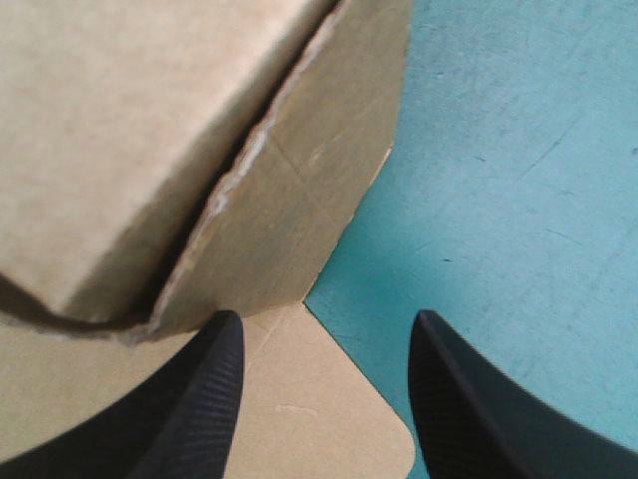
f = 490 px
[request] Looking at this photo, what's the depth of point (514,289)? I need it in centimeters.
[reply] 25.3 cm
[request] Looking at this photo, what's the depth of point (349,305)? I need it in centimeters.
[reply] 26.5 cm
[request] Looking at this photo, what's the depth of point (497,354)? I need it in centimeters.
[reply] 25.3 cm
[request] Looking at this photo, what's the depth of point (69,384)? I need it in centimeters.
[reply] 28.6 cm
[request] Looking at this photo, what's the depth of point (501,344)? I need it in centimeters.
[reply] 25.3 cm
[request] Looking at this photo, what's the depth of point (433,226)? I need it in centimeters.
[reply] 26.0 cm
